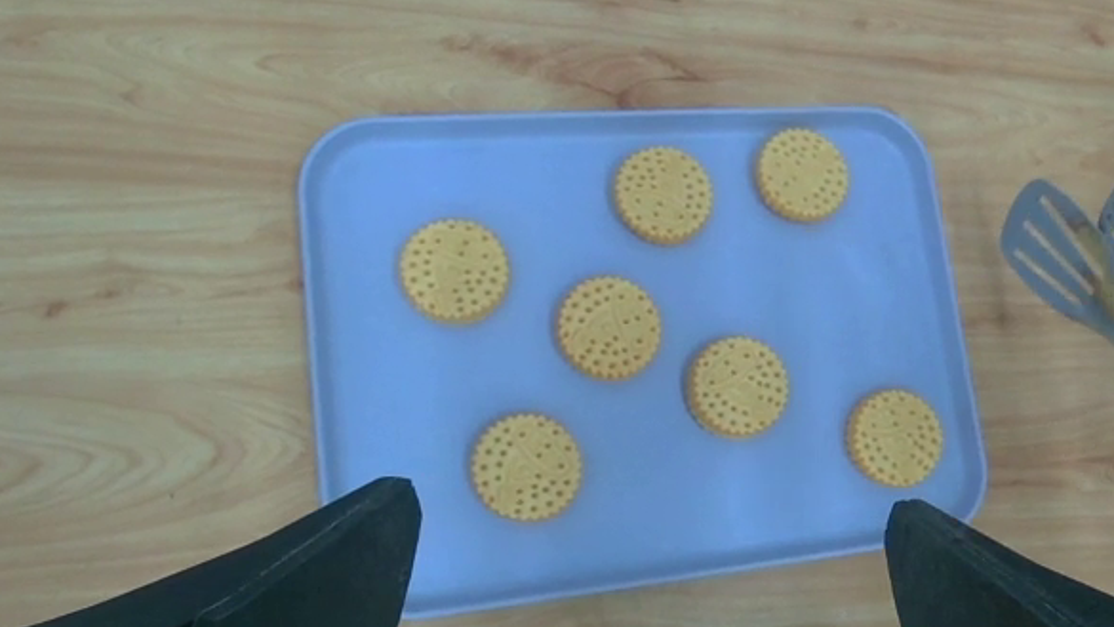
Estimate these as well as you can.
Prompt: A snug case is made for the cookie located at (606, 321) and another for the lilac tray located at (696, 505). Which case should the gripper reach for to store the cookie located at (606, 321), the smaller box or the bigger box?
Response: the smaller box

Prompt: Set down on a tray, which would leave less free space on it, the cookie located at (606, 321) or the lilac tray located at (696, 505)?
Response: the lilac tray

